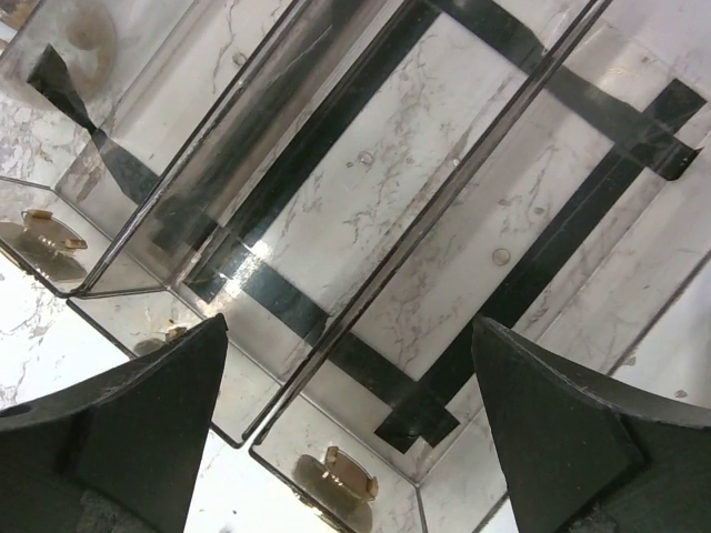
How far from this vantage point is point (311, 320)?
209mm

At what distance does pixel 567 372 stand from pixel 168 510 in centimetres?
9.7

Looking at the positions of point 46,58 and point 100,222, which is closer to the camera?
point 46,58

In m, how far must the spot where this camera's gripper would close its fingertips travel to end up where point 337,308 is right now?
0.060

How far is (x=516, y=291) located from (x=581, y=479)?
5.12 inches

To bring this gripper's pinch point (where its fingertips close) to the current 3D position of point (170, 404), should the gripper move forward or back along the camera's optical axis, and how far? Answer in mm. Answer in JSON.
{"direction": "back", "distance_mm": 45}

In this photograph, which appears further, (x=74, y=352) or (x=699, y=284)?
(x=74, y=352)

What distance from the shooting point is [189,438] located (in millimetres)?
115

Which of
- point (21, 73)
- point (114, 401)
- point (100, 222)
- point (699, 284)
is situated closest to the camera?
point (114, 401)

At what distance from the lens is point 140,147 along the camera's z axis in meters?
0.215

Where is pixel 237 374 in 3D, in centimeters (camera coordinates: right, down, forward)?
(-5.7, 5.3, 21.3)

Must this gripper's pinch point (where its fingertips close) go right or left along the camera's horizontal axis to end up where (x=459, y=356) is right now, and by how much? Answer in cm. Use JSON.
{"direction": "right", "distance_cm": 5.2}

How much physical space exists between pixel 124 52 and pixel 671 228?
0.901 ft

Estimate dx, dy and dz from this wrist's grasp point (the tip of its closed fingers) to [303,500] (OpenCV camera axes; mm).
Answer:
(-15, 61, 2)

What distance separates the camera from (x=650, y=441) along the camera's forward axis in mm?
60

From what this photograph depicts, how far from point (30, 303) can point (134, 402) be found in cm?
18.1

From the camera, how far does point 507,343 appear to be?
0.380ft

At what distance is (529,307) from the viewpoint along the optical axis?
20.1 cm

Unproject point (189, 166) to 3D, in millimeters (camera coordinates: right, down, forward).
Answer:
(-60, -37, 158)

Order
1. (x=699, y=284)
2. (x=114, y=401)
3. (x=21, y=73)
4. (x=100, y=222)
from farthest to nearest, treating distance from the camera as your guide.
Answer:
(x=100, y=222) → (x=699, y=284) → (x=21, y=73) → (x=114, y=401)

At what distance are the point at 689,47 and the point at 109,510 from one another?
0.880 ft

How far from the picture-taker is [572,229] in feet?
0.652

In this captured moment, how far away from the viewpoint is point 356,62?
0.206 m

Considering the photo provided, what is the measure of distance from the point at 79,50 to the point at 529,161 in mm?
218

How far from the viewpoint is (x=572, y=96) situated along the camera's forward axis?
7.79 inches

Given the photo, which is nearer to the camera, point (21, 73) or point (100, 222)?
point (21, 73)

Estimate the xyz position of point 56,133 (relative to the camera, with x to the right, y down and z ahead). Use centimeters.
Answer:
(-15.1, -6.8, 21.8)
